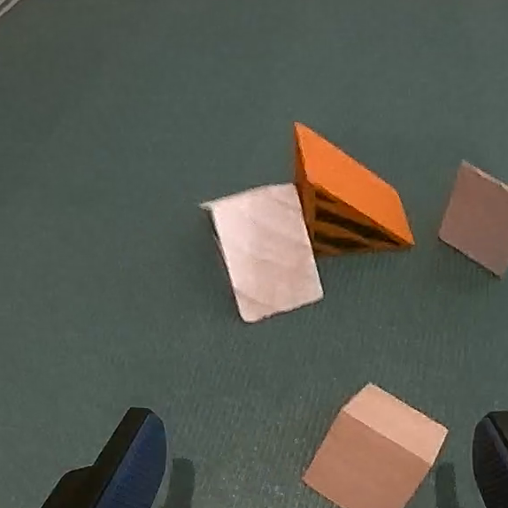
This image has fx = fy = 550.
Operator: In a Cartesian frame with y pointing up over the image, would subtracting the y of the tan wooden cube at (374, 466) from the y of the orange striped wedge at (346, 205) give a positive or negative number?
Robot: Positive.
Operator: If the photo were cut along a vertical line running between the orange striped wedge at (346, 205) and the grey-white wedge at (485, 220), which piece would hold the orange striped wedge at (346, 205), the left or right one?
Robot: Left.
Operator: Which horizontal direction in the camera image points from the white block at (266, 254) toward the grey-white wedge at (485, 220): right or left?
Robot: Right.
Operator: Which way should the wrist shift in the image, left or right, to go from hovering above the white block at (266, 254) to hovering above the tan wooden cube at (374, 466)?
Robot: Right.
